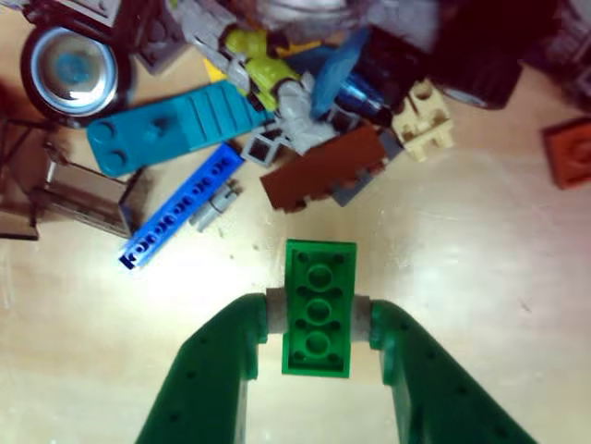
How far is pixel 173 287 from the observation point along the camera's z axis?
0.525 ft

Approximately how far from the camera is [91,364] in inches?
6.70

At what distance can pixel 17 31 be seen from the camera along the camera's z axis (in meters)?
0.145

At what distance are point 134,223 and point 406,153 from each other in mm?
132

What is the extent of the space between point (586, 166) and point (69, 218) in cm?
23.8

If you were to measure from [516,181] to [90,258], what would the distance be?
203 millimetres

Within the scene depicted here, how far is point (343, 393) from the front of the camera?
0.164 meters

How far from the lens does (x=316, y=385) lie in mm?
164

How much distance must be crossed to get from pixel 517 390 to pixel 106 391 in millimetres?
212

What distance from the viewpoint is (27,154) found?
150 mm

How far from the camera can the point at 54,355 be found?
0.560 feet

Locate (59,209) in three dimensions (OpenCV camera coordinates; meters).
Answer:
(-0.111, -0.008, 0.153)

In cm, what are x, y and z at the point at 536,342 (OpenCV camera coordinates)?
(11.6, 5.6, 15.3)

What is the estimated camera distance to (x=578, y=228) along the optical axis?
0.468 ft

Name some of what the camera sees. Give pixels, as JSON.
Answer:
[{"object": "green brick", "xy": [319, 305]}]
